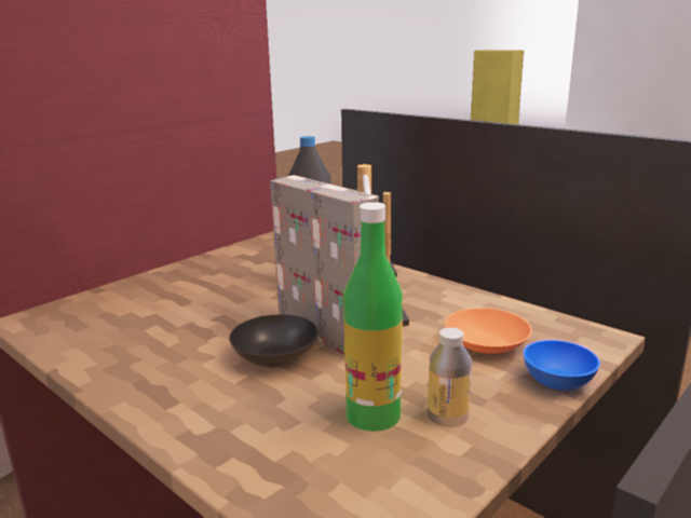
How far would I have to move to get from the bottle seen at [373, 331] to the bowl seen at [273, 339] in a straight line?
[A] 61 centimetres [B] 33 centimetres
[B]
Distance of the surface at [400, 152] from the lens?
[A] 166 centimetres [B] 100 centimetres
[A]
How far is the surface at [256, 0] from where the picture was taken?
[A] 713 centimetres [B] 144 centimetres [C] 245 centimetres [D] 418 centimetres
[B]
